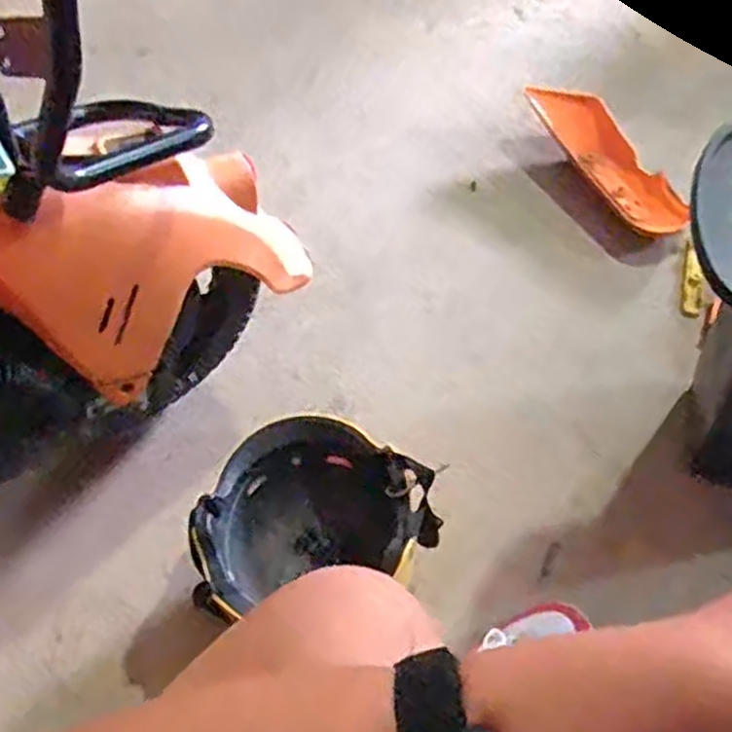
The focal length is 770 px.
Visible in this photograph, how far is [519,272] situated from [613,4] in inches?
25.39

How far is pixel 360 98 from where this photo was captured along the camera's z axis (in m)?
1.264

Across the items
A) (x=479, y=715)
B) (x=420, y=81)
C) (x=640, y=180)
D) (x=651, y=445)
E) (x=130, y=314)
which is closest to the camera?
(x=479, y=715)

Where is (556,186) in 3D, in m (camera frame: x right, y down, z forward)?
(0.289, -0.272, 1.172)

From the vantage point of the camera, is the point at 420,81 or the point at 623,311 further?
the point at 420,81

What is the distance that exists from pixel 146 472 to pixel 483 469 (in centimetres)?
40.6

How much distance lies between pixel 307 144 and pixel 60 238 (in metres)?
0.622

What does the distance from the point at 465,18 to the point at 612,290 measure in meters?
0.629

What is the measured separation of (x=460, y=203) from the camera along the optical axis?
116.9cm

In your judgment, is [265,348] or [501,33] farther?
[501,33]

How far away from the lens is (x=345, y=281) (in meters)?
1.098

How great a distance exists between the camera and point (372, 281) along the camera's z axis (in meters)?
1.105

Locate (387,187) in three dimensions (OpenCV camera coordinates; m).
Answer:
(0.033, -0.273, 1.180)

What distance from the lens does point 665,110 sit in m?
1.266

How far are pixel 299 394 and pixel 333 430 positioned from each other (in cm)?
13.8

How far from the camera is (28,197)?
62.5cm

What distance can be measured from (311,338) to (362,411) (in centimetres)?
12.8

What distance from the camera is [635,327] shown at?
40.03 inches

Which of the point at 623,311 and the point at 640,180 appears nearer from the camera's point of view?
the point at 623,311

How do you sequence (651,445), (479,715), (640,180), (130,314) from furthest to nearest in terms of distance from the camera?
(640,180) > (651,445) > (130,314) > (479,715)

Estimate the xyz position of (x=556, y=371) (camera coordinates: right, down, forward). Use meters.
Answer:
(0.246, 0.007, 1.000)

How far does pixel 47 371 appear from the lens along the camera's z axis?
2.375 feet

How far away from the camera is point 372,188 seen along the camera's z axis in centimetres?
117.6
